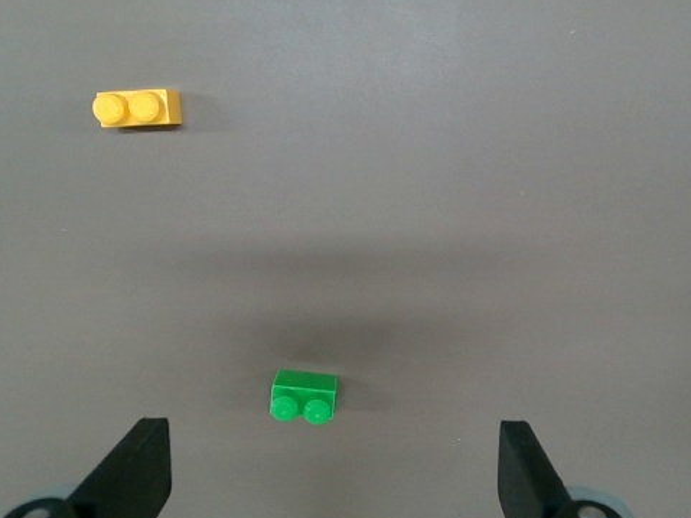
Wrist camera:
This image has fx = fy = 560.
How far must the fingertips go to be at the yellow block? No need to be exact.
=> ~41 cm
